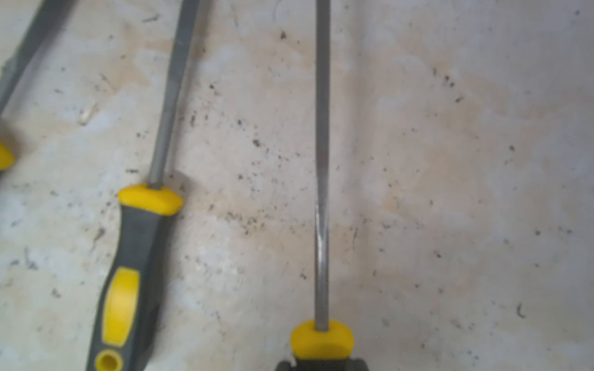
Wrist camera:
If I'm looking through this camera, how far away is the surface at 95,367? The surface at 95,367 sits about 102 mm away.
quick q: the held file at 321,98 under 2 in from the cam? No
